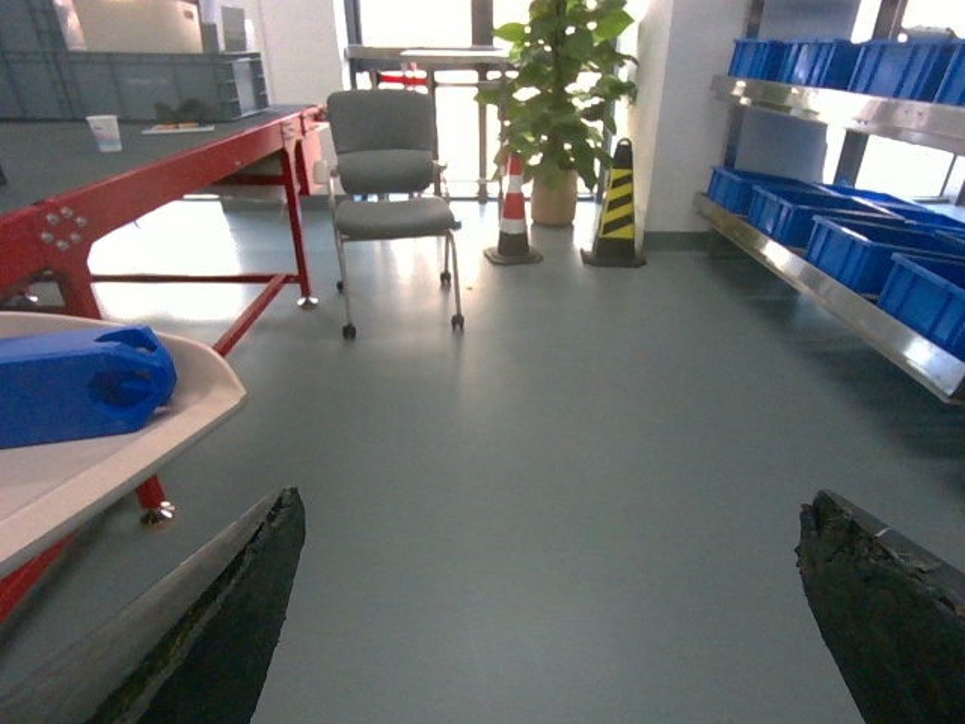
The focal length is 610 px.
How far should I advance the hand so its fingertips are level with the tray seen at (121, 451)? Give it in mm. ~135 mm
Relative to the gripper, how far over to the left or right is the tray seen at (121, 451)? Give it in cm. Left 17.8 cm
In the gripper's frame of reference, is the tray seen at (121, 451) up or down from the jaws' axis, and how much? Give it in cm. Down 9.5 cm
